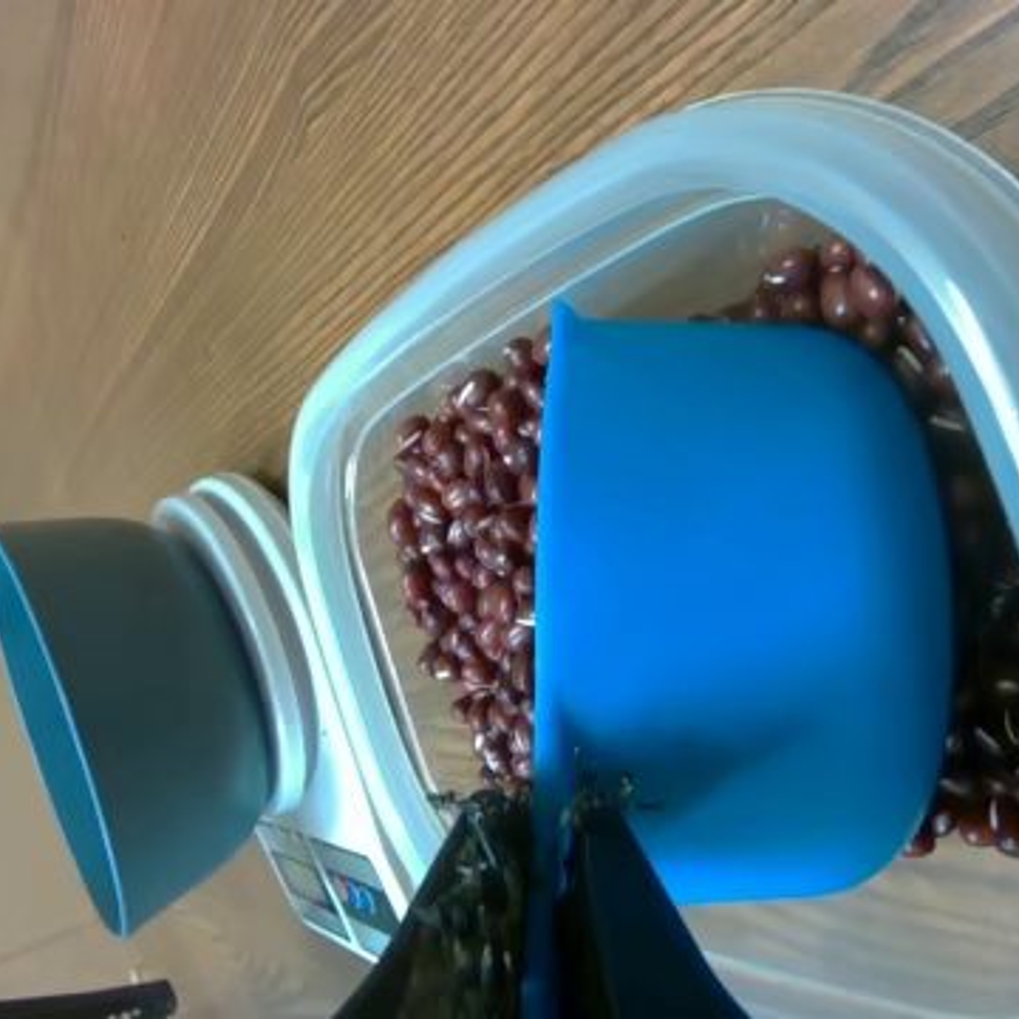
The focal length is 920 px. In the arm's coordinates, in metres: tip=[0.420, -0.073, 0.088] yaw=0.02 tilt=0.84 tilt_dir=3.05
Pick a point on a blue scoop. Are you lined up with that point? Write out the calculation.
Blue scoop: pixel (740, 533)
Going straight down, the gripper lands at: (651, 790)
Offset right in the picture ≈ -0.001 m
Offset up in the picture ≈ 0.027 m
Picture right, in the arm's axes = (cos(yaw), sin(yaw)) = (cos(0.02), sin(0.02)) = (1.000, 0.020)
Picture up, in the arm's axes = (-sin(yaw), cos(yaw)) = (-0.020, 1.000)
Move = offset right · picture right + offset up · picture up = -0.001 · (1.000, 0.020) + 0.027 · (-0.020, 1.000) = (-0.002, 0.027) m
New position = tip + move = (0.420, -0.073) + (-0.002, 0.027) = (0.418, -0.046) m
Distance to move = √((-0.002)² + 0.027²) = 0.027 m
Lined up (within 0.02 m)? 0.027 ≥ 0.02, so no
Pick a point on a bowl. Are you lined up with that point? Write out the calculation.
Bowl: pixel (125, 655)
Going straight down, the gripper lands at: (651, 790)
Offset right in the picture ≈ -0.242 m
Offset up in the picture ≈ -0.085 m, ignoring height (the point only appears above the landing spot because of the viewpoint)
Picture right, in the arm's axes = (cos(yaw), sin(yaw)) = (cos(0.02), sin(0.02)) = (1.000, 0.020)
Picture up, in the arm's axes = (-sin(yaw), cos(yaw)) = (-0.020, 1.000)
Move = offset right · picture right + offset up · picture up = -0.242 · (1.000, 0.020) + (-0.085) · (-0.020, 1.000) = (-0.240, -0.090) m
New position = tip + move = (0.420, -0.073) + (-0.240, -0.090) = (0.180, -0.163) m
Distance to move = √((-0.240)² + (-0.090)²) = 0.256 m
Lined up (within 0.02 m)? 0.256 ≥ 0.02, so no
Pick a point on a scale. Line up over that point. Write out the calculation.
Scale: pixel (332, 859)
Going straight down, the gripper lands at: (651, 790)
Offset right in the picture ≈ -0.240 m
Offset up in the picture ≈ -0.205 m
Picture right, in the arm's axes = (cos(yaw), sin(yaw)) = (cos(0.02), sin(0.02)) = (1.000, 0.020)
Picture up, in the arm's axes = (-sin(yaw), cos(yaw)) = (-0.020, 1.000)
Move = offset right · picture right + offset up · picture up = -0.240 · (1.000, 0.020) + (-0.205) · (-0.020, 1.000) = (-0.236, -0.210) m
New position = tip + move = (0.420, -0.073) + (-0.236, -0.210) = (0.184, -0.283) m
Distance to move = √((-0.236)² + (-0.210)²) = 0.316 m
Lined up before moving (within 0.02 m)? 0.316 ≥ 0.02, so no
